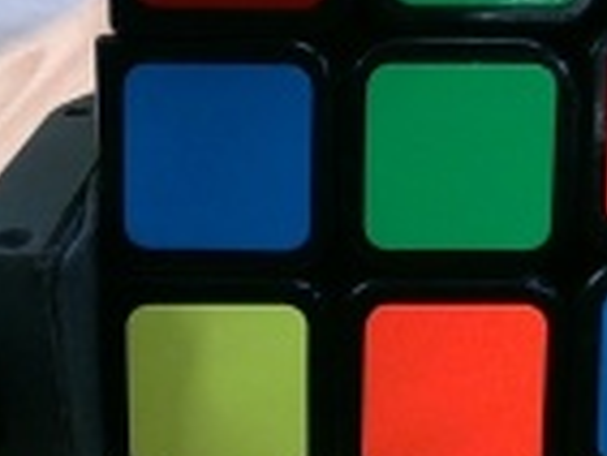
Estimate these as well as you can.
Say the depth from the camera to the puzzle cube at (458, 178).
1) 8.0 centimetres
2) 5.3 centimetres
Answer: 1) 8.0 centimetres
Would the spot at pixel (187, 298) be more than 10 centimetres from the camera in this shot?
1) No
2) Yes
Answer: 1) No
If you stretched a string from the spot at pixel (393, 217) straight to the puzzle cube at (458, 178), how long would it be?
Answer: 0.7 centimetres
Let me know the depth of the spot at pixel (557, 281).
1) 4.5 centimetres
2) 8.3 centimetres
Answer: 2) 8.3 centimetres
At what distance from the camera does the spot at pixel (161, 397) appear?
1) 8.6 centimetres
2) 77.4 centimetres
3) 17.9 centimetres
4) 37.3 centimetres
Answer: 1) 8.6 centimetres
